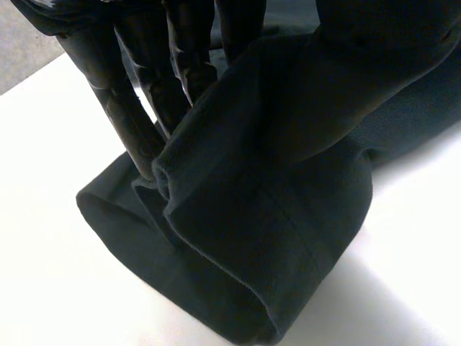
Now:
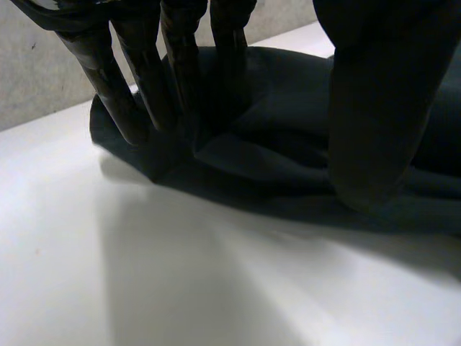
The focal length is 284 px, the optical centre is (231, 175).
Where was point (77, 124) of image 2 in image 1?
[44, 82]
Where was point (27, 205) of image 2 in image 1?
[27, 130]
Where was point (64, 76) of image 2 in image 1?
[24, 47]
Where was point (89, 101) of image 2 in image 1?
[50, 63]
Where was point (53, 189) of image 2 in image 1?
[39, 120]
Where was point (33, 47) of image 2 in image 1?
out of view
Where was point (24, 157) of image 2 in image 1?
[16, 110]
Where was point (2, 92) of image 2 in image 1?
out of view
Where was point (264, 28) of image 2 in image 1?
out of view
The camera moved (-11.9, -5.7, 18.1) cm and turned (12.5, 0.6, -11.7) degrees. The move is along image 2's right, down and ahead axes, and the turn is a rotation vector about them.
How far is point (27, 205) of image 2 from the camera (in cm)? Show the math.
In image 1: (27, 130)
Lens distortion: small
Corrected for the turn = (27, 130) rotated by (-12.5, -0.6, 11.7) degrees = (35, 152)
Shift in y = 152 - 205 = -53 px
Pixels from centre = 152 - 175 = -23 px
Depth = (focal length * move down - pixels from centre * move ahead) / shift = (284 * (-5.7) - (-23) * 18.1) / (-53) = (-1618.8 - (-416.3)) / (-53) = -1202.5 / (-53) = 22.7 cm
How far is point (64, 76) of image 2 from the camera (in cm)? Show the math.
In image 1: (24, 47)
Lens distortion: small
Corrected for the turn = (24, 47) rotated by (-12.5, -0.6, 11.7) degrees = (59, 79)
Shift in x = 59 - 64 = -5 px, too small to triangulate
Depth ≈ 45.9 cm
